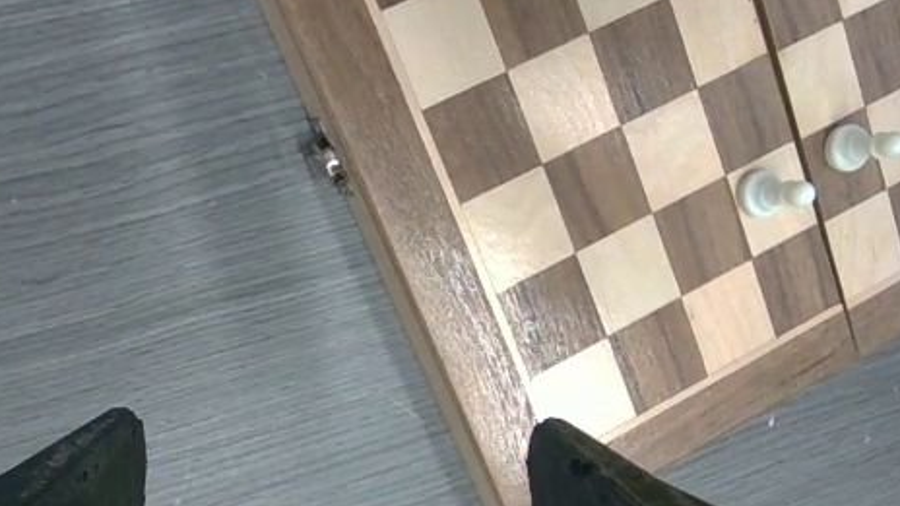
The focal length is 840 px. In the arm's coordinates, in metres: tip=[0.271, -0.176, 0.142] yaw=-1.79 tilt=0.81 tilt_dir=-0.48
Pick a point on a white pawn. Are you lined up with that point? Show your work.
White pawn: pixel (858, 144)
Where the gripper would land if it went straight down: (236, 345)
Gap right in the image ≈ 0.204 m
Gap up in the image ≈ 0.066 m
Image right, in the arm's axes = (cos(yaw), sin(yaw)) = (cos(-1.79), sin(-1.79)) = (-0.217, -0.976)
Image up, in the arm's axes = (-sin(yaw), cos(yaw)) = (0.976, -0.217)
Move = gap right × image right + gap up × image up = 0.204 × (-0.217, -0.976) + 0.066 × (0.976, -0.217) = (0.020, -0.213) m
Target = tip + move = (0.271, -0.176) + (0.020, -0.213) = (0.291, -0.389) m
Length of the move = √(0.020² + (-0.213)²) = 0.214 m
Lined up (within 0.02 m)? 0.214 ≥ 0.02, so no
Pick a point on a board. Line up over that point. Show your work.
Board: pixel (549, 61)
Where the gripper would land if it went straight down: (236, 345)
Gap right in the image ≈ 0.092 m
Gap up in the image ≈ 0.088 m
Image right, in the arm's axes = (cos(yaw), sin(yaw)) = (cos(-1.79), sin(-1.79)) = (-0.217, -0.976)
Image up, in the arm's axes = (-sin(yaw), cos(yaw)) = (0.976, -0.217)
Move = gap right × image right + gap up × image up = 0.092 × (-0.217, -0.976) + 0.088 × (0.976, -0.217) = (0.066, -0.109) m
Target = tip + move = (0.271, -0.176) + (0.066, -0.109) = (0.337, -0.285) m
Length of the move = √(0.066² + (-0.109)²) = 0.127 m
Lined up before the move (within 0.02 m)? 0.127 ≥ 0.02, so no
